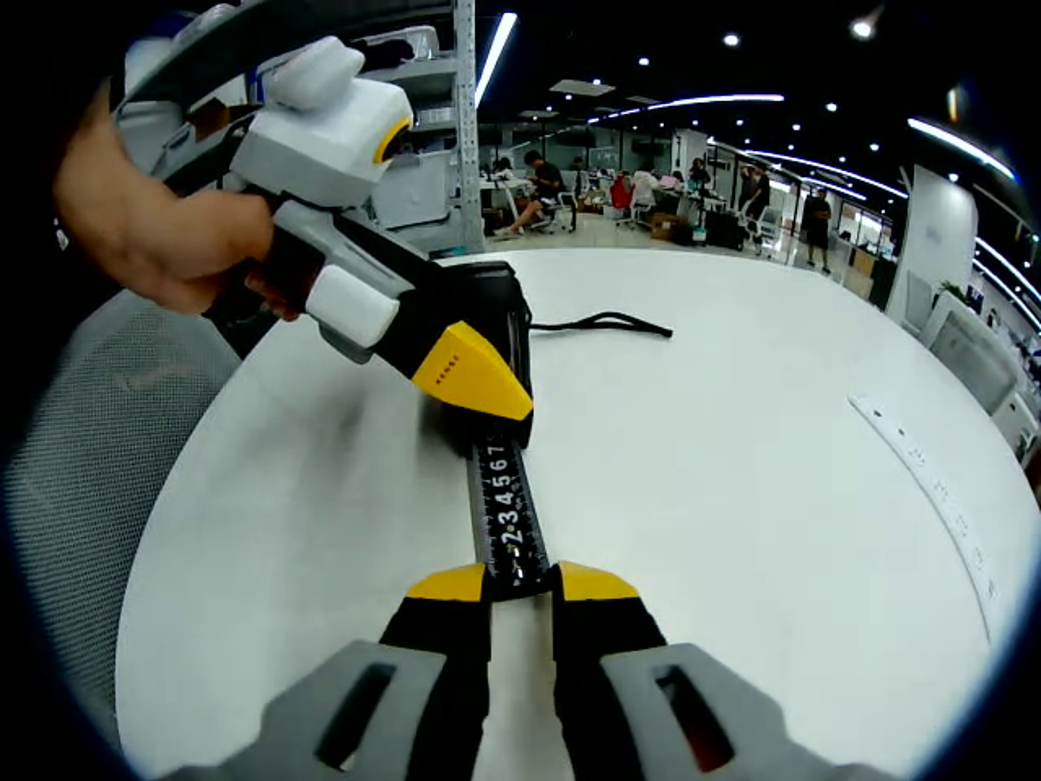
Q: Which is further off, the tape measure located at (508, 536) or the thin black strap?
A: The thin black strap is further.
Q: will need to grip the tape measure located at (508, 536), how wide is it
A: I'd say 25mm.
